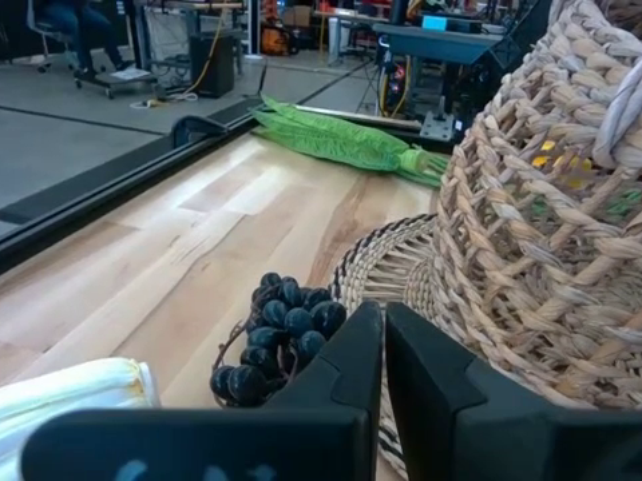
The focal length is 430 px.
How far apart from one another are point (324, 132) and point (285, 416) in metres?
0.59

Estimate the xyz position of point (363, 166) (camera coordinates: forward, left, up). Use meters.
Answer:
(0.578, -0.057, 0.099)

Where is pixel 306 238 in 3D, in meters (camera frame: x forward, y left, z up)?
(0.406, 0.012, 0.002)

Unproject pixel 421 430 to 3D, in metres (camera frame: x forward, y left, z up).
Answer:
(0.072, -0.017, -0.032)

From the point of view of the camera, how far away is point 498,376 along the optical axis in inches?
2.58

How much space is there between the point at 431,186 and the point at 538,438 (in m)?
0.51

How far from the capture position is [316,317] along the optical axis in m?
0.24

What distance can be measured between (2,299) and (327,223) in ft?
0.86

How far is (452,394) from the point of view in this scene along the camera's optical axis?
0.198 feet

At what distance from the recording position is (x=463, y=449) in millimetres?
54

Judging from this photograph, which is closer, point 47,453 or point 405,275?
point 47,453

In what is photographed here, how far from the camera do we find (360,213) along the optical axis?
0.46 m

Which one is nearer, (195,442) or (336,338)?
(195,442)

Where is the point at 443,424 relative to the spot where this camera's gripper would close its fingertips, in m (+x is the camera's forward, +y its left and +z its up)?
(-0.047, -0.001, -0.006)

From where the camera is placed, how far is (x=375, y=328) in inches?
3.41

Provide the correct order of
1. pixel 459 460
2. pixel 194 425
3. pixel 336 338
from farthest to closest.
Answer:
1. pixel 336 338
2. pixel 459 460
3. pixel 194 425

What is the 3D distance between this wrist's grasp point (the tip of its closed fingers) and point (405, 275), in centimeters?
22.2

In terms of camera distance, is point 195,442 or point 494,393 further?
point 494,393

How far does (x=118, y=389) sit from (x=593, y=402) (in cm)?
19.5

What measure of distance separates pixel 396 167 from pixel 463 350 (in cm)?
51.4

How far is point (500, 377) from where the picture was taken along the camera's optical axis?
0.214 ft

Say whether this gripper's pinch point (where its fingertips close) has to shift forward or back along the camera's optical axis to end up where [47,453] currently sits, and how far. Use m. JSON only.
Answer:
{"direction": "back", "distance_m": 0.072}

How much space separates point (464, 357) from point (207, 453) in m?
0.05

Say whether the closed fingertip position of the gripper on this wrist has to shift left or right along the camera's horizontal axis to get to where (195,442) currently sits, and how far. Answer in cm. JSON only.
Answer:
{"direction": "left", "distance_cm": 2.6}

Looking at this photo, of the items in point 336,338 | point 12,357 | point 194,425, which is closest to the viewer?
point 194,425

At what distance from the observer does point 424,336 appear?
8.2 centimetres

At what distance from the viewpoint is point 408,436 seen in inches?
3.14
